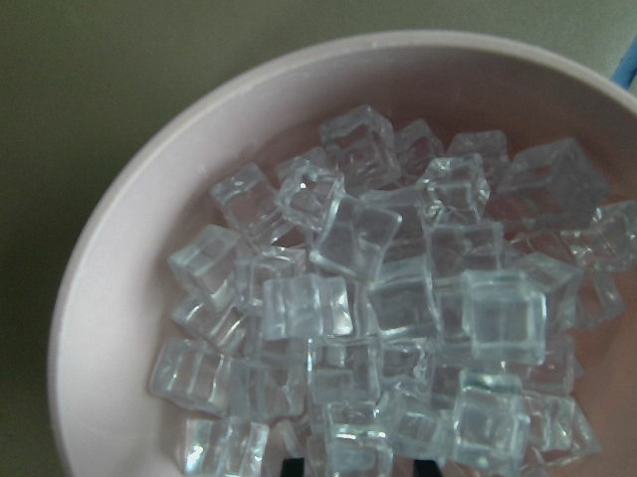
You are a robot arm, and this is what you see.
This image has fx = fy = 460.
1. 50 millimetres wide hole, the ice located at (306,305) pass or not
yes
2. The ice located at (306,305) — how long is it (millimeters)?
around 28 millimetres
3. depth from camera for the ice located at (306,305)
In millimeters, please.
around 150 millimetres
